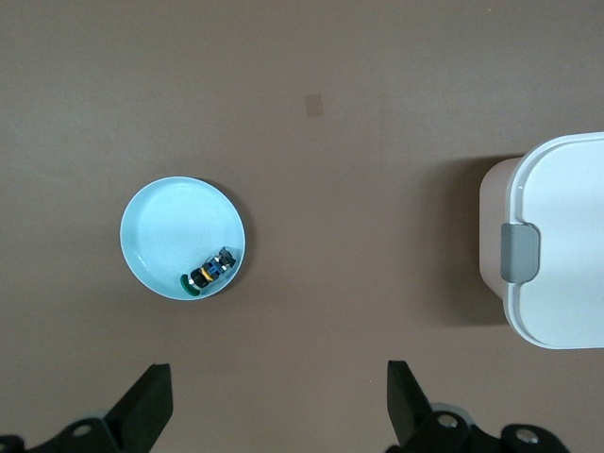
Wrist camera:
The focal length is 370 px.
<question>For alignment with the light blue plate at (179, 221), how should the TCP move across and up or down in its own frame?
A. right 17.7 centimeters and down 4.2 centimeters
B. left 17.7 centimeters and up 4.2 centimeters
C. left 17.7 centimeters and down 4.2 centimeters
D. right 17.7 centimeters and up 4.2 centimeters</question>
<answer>B</answer>
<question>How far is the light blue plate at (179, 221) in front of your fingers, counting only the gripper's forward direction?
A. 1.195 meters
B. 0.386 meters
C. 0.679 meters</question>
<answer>B</answer>
